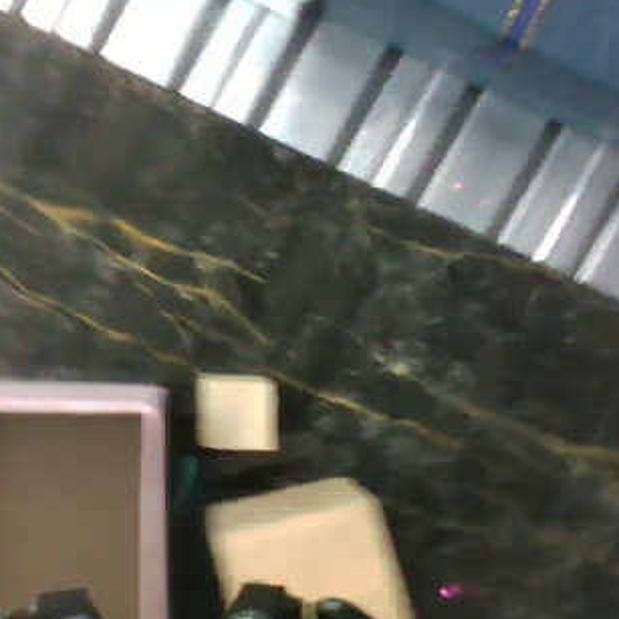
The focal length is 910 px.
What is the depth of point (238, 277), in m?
0.431
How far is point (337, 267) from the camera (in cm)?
43.0
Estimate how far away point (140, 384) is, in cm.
43.4
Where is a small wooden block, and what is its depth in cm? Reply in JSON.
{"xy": [234, 396], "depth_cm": 39.6}
